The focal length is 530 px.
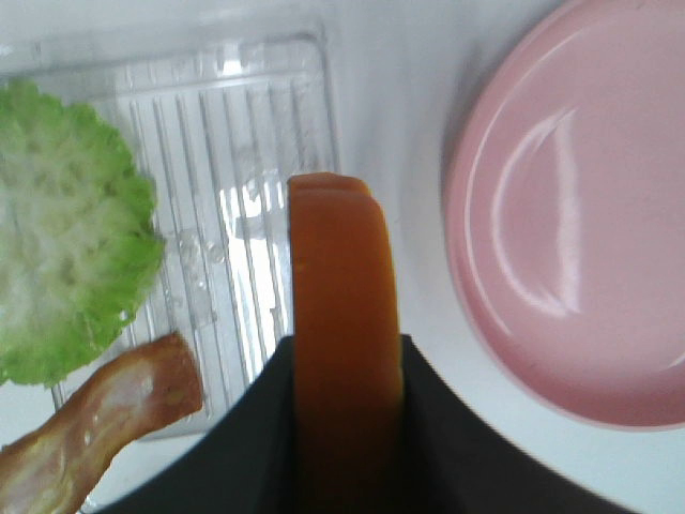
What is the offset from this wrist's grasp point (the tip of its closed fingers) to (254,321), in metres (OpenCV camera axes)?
(-0.044, 0.014, 0.151)

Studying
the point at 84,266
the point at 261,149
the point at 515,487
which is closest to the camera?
the point at 515,487

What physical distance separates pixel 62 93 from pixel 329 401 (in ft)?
0.749

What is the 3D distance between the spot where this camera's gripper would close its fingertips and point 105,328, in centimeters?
15.6

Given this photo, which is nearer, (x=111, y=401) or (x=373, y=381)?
(x=373, y=381)

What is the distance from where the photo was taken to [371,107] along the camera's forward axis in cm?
25.8

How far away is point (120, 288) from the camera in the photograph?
24.3 centimetres

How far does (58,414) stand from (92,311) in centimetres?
4.4

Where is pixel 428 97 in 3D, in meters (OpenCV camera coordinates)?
(0.043, -0.066, 0.258)

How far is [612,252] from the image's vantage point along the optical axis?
0.269 metres

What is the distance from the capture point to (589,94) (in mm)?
255

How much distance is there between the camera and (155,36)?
24.8 centimetres

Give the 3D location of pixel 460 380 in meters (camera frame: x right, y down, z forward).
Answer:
(0.064, 0.078, 0.282)

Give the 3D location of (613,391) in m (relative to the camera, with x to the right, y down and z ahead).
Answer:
(0.140, 0.081, 0.273)

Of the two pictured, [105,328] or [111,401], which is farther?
[111,401]

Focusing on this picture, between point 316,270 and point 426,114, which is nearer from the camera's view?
point 316,270

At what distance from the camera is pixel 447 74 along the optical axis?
10.10 inches

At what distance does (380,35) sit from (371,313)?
0.644ft

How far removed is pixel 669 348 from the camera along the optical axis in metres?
0.277

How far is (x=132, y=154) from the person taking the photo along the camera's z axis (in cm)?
25.5

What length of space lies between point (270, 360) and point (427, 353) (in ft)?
0.622

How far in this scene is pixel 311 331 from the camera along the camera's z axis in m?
0.087

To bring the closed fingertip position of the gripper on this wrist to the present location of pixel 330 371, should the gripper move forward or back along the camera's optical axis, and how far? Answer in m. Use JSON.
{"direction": "back", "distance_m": 0.035}

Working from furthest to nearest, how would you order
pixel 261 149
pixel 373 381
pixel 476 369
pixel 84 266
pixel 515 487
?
pixel 476 369 > pixel 261 149 > pixel 84 266 > pixel 373 381 > pixel 515 487

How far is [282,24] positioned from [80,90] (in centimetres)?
9.9

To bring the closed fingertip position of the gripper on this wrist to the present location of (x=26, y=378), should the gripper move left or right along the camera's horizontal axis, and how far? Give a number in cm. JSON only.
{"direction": "left", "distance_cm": 12.2}

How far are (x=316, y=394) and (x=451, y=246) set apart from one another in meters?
0.179
